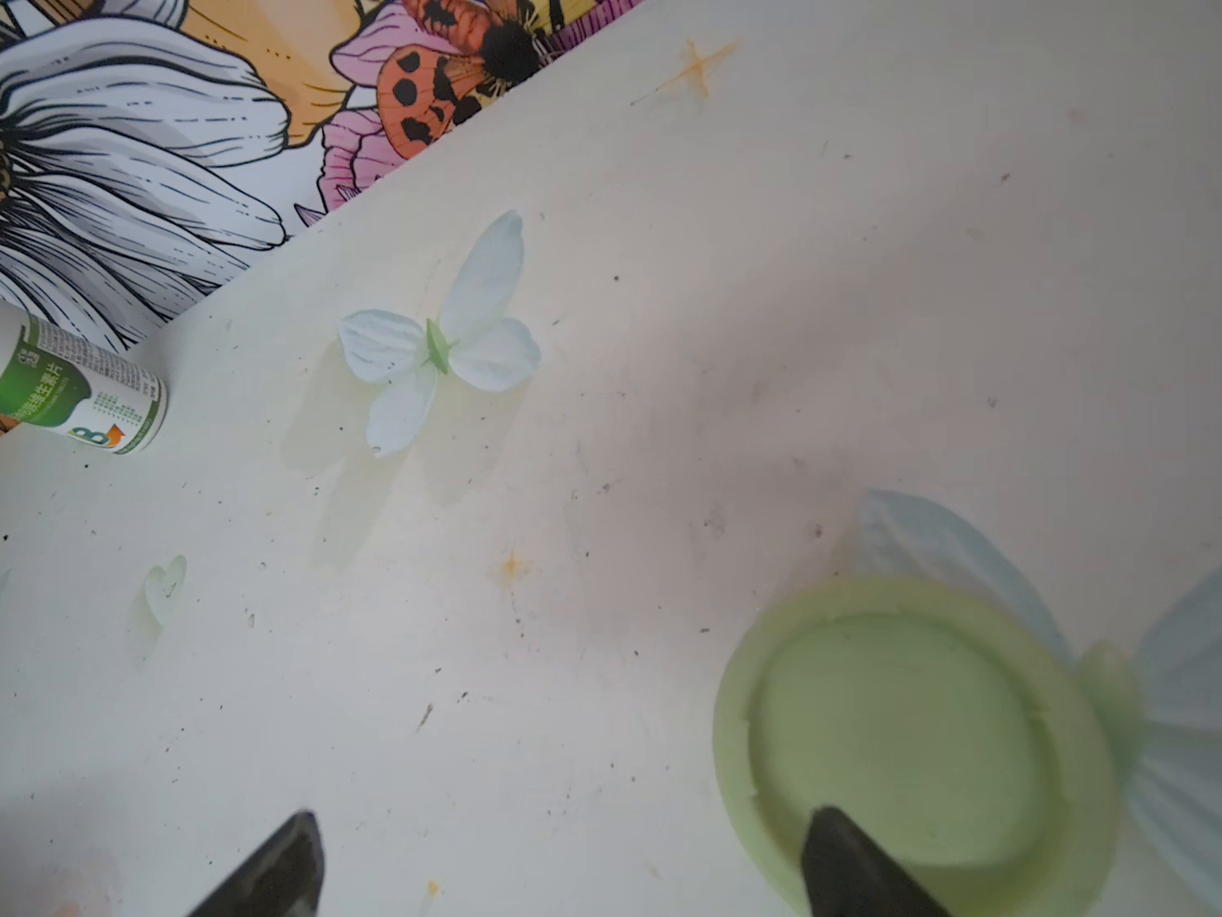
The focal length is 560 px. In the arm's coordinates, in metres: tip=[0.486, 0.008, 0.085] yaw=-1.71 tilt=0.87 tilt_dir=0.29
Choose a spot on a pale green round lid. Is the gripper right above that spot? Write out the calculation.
Pale green round lid: pixel (899, 710)
Spot straight below the gripper: (681, 783)
Error right in the image ≈ 0.057 m
Error up in the image ≈ 0.019 m
Image right, in the arm's axes = (cos(yaw), sin(yaw)) = (cos(-1.71), sin(-1.71)) = (-0.139, -0.990)
Image up, in the arm's axes = (-sin(yaw), cos(yaw)) = (0.990, -0.139)
Move = error right × image right + error up × image up = 0.057 × (-0.139, -0.990) + 0.019 × (0.990, -0.139) = (0.011, -0.059) m
Goal = tip + move = (0.486, 0.008) + (0.011, -0.059) = (0.497, -0.051) m
Length of the move = √(0.011² + (-0.059)²) = 0.060 m
Lined up (within 0.02 m)? 0.060 ≥ 0.02, so no
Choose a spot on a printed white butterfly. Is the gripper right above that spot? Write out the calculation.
Printed white butterfly: pixel (480, 345)
Spot straight below the gripper: (681, 783)
Error right in the image ≈ -0.076 m
Error up in the image ≈ 0.155 m
Image right, in the arm's axes = (cos(yaw), sin(yaw)) = (cos(-1.71), sin(-1.71)) = (-0.139, -0.990)
Image up, in the arm's axes = (-sin(yaw), cos(yaw)) = (0.990, -0.139)
Move = error right × image right + error up × image up = -0.076 × (-0.139, -0.990) + 0.155 × (0.990, -0.139) = (0.164, 0.054) m
Goal = tip + move = (0.486, 0.008) + (0.164, 0.054) = (0.650, 0.062) m
Length of the move = √(0.164² + 0.054²) = 0.173 m
Lined up (within 0.02 m)? 0.173 ≥ 0.02, so no
